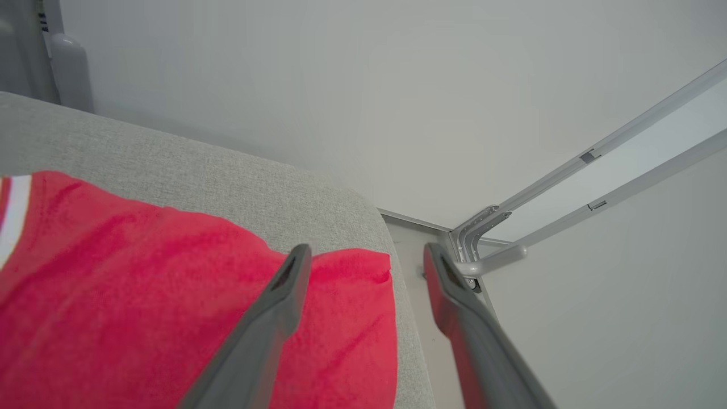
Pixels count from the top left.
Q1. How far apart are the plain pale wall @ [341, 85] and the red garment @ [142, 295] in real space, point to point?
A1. Around 0.439 m

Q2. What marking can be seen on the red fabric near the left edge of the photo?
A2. There is a white stripe on it.

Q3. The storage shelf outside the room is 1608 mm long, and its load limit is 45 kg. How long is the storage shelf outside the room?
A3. 1608 mm

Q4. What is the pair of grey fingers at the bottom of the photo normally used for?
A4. They are used to grip and hold things.

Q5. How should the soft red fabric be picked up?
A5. Pinch an edge and lift slowly.

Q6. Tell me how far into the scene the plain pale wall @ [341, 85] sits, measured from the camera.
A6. Around 0.469 m

